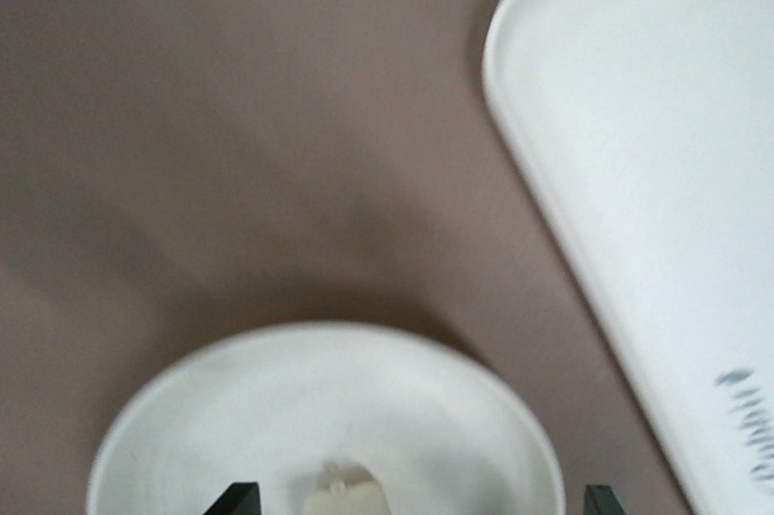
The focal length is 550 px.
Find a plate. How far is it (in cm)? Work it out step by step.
Location: (271, 404)
Edge pixels: (91, 483), (561, 483)
Span in the image = 561 − 91 = 470 px
Actual span ≈ 18.5 cm
Distance = focal length × actual span ÷ span in the image = 550 × 18.5 ÷ 470 = 21.6 cm
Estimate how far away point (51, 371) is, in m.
0.22
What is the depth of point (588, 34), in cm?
19.2
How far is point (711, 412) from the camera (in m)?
0.26
